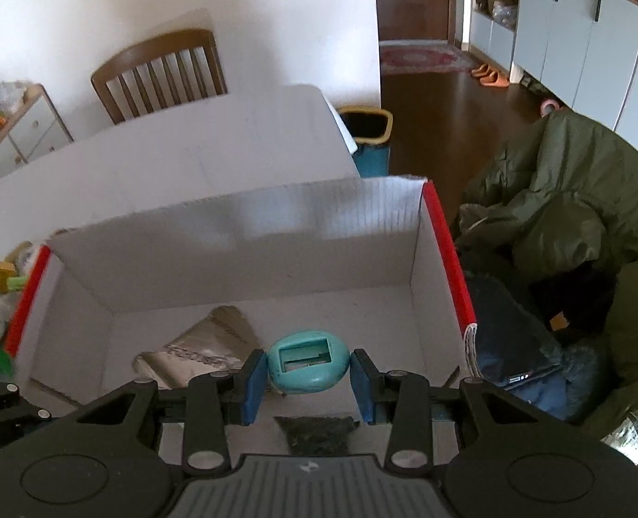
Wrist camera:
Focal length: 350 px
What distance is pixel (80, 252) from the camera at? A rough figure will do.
Depth: 0.22 m.
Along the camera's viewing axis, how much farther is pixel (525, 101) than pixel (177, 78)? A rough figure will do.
Approximately 0.82 m.
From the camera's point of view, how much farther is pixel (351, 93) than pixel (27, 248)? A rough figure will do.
0.89 m, approximately.
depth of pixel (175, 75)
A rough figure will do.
Its depth is about 0.99 m.
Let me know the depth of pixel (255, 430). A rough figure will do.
Close to 0.22 m.
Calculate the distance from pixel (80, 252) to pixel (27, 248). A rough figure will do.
~0.26 m
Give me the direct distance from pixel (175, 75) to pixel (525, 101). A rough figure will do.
Looks like 2.06 m.
